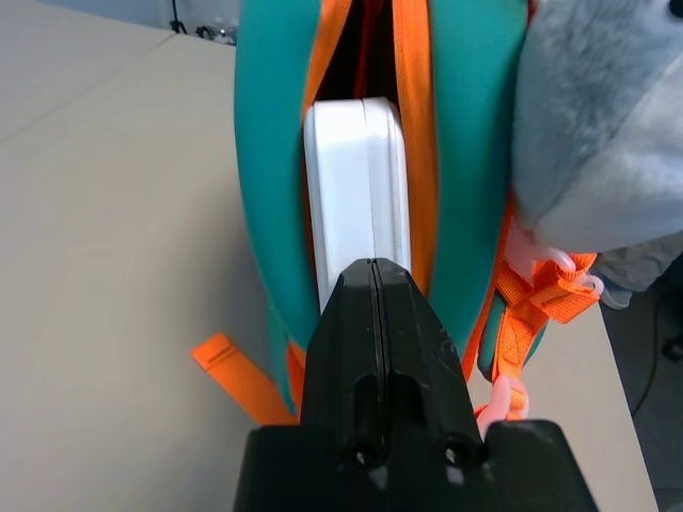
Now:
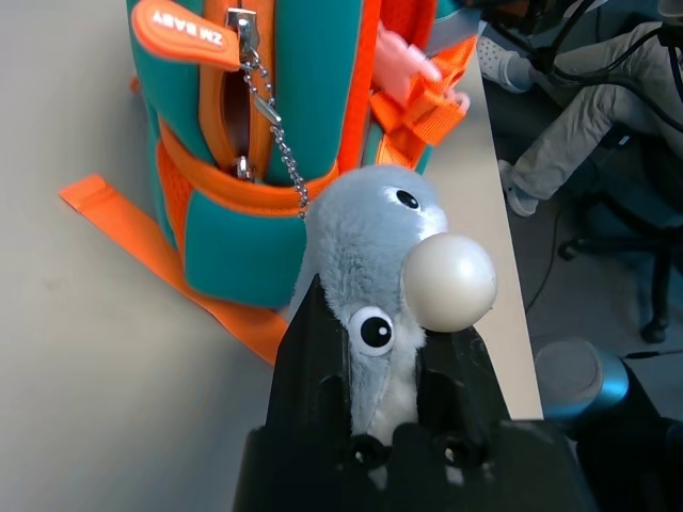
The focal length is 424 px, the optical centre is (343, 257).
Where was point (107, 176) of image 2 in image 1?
[229, 332]
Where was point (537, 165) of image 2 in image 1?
[627, 257]
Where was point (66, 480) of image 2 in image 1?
out of view
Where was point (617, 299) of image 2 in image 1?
out of view
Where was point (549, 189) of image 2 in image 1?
[643, 281]
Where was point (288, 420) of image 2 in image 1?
on the gripper
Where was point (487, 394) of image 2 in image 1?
on the gripper
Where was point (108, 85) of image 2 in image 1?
[229, 238]
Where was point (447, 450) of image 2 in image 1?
on the gripper
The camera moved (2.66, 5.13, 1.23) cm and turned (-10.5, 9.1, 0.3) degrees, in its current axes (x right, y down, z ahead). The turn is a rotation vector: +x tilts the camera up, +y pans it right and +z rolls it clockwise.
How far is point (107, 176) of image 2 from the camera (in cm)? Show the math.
Same point in image 1: (229, 332)
Lens distortion: small
Corrected for the turn = (229, 332) rotated by (10.5, -9.1, -0.3) degrees = (155, 256)
Disparity in y = 256 − 176 = 80 px
Pixels from centre = 256 − 257 = -1 px
Depth = (focal length × move down − pixels from centre × move ahead) / disparity = (424 × 5.13 − (-1) × 1.23) / 80 = (2175.12 − (-1.23)) / 80 = 2176.35 / 80 = 27.2 cm
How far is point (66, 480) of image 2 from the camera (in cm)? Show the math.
Same point in image 1: out of view, so can't triangulate
Depth by eye ≈ 17.7 cm
